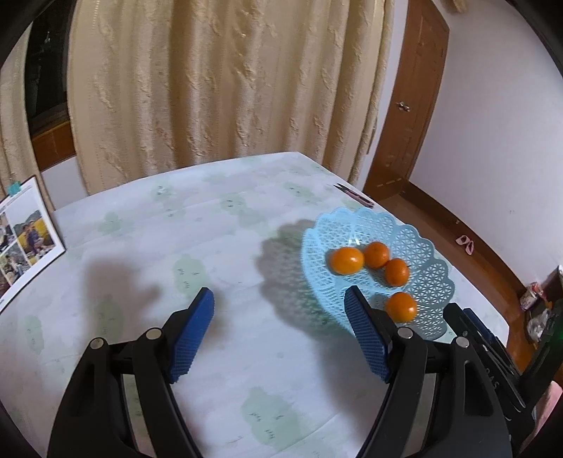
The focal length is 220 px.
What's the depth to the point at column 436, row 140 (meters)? The distance from the camera to the point at column 436, row 140 is 1.680 meters.
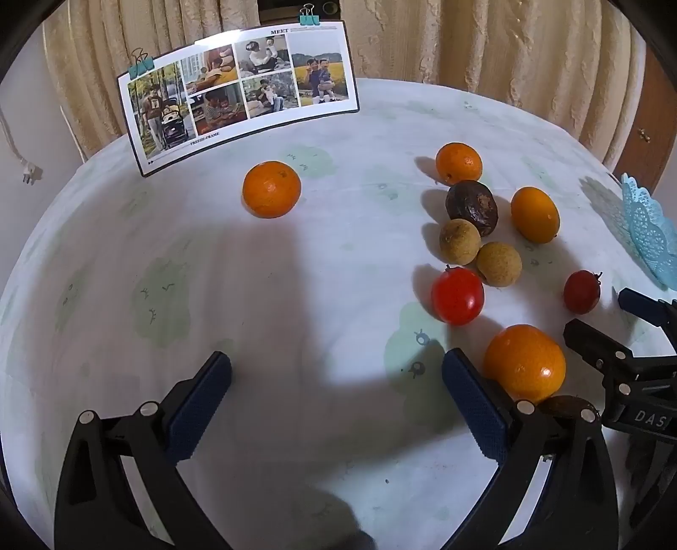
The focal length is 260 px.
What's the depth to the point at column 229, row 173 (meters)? The distance from the camera to the point at column 229, row 173 is 0.211 meters.
